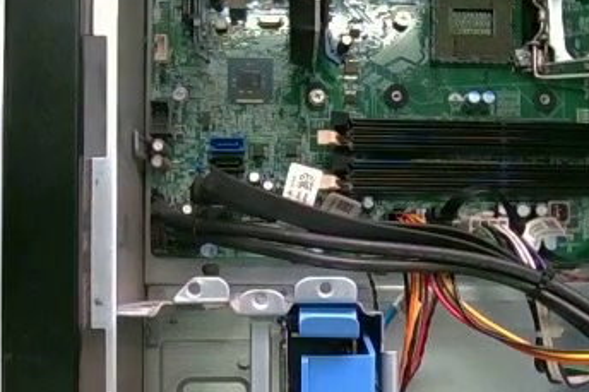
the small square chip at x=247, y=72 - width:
2.2 centimetres
